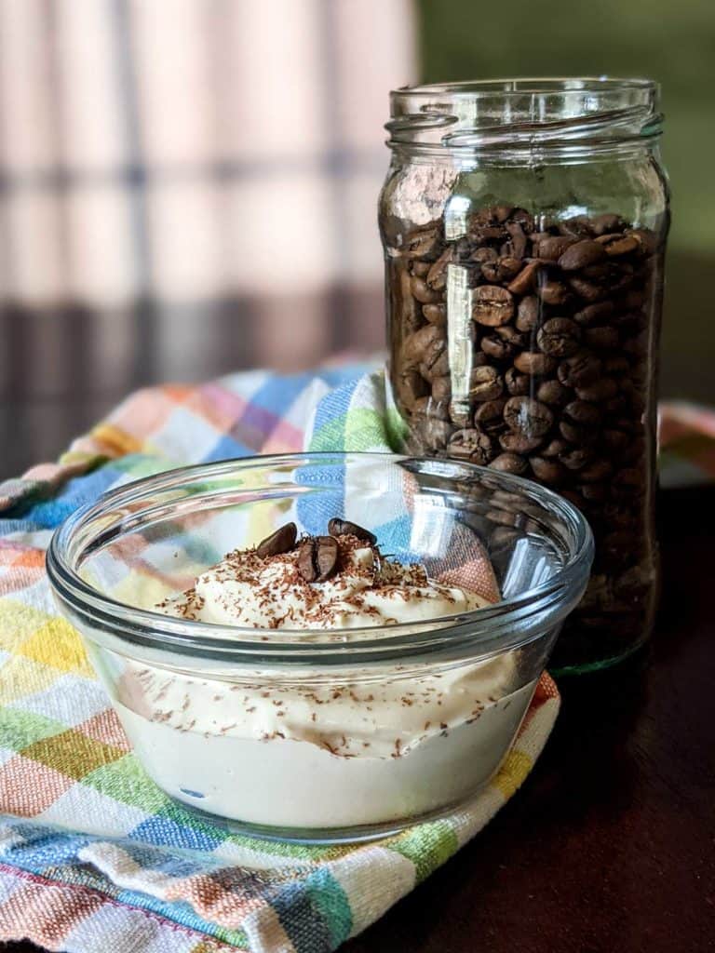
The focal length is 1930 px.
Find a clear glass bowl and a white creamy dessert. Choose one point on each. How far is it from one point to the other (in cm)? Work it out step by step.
Clear glass bowl: pixel (322, 681), depth ≈ 39.4 cm
White creamy dessert: pixel (322, 710), depth ≈ 40.1 cm
Difference in the image plane ≈ 0.7 cm
Depth difference = 40.1 - 39.4 = 0.7 cm
Straight-line distance = sqrt(difference in the image plane^2 + depth difference^2) = sqrt(0.7^2 + 0.7^2) = 1.0 cm
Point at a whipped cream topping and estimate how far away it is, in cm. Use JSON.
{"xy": [324, 705], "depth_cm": 40.2}
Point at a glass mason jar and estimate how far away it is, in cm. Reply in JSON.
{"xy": [537, 308], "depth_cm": 46.0}
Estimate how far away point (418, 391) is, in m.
0.492
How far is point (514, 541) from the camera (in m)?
0.476
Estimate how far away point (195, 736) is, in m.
0.405
